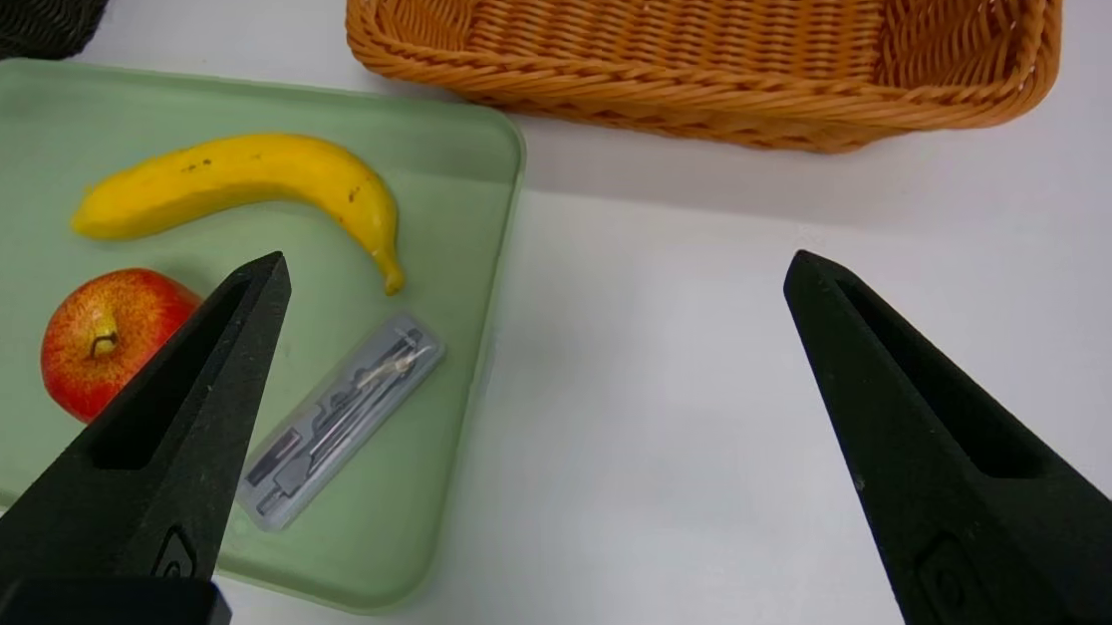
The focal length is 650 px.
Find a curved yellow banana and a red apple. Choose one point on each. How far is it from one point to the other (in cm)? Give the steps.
Curved yellow banana: pixel (219, 174), depth ≈ 34.9 cm
Red apple: pixel (122, 314), depth ≈ 29.5 cm
Difference in the image plane ≈ 7.8 cm
Depth difference = 34.9 - 29.5 = 5.4 cm
Total distance = √(difference in the image plane² + depth difference²) = √(7.8² + 5.4²) = 9.5 cm
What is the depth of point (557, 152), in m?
0.37
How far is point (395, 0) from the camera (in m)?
0.32
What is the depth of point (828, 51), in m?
0.34
